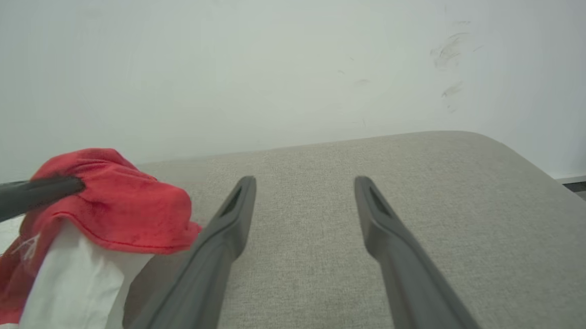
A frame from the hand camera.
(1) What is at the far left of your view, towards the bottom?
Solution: Red and white fabric
(2) Can you tell how far the spot at (486, 242) is from the camera? Give it in mm. Digits only.
Solution: 231
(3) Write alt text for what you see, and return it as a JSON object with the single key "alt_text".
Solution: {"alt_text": "View between two grey gripper fingers over a grey surface, with red and white fabric at the left and a pale wall behind."}
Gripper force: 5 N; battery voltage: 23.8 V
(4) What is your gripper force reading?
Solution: My gripper force reading is 5 N.
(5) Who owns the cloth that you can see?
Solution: I can't tell from the photo who owns the cloth.
